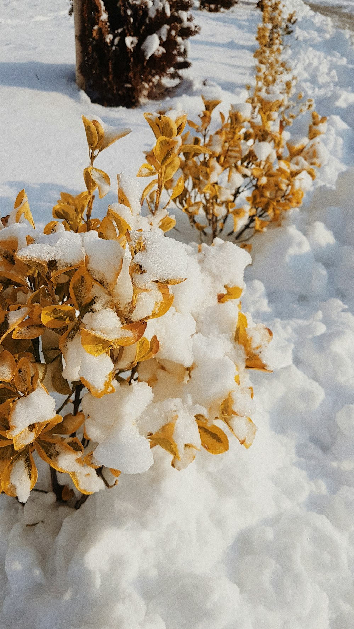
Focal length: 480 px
I'm curious how long the yellow leaf at (x=67, y=455) is.
Answer:
About 2.5in.
Looking at the yellow leaf at (x=67, y=455), how wide is it?
Answer:
About 1.2in.
Depth reading at the yellow leaf at (x=67, y=455)?
Answer:
About 16.3in.
